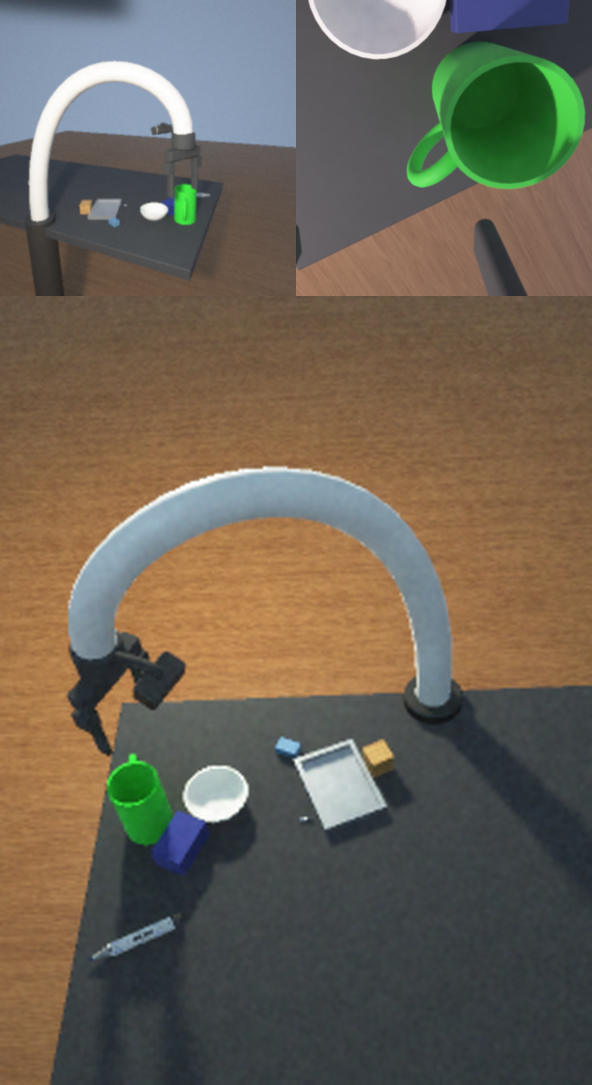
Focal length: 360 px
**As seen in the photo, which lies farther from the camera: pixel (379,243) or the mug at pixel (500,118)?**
Pixel (379,243)

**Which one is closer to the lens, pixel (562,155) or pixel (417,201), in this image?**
Pixel (562,155)

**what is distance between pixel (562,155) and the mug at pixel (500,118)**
About 101 millimetres

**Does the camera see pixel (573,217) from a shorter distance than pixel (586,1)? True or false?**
False

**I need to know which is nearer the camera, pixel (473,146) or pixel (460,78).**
Pixel (460,78)

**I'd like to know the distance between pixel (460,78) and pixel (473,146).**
About 69 millimetres

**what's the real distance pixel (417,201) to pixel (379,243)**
About 855 millimetres

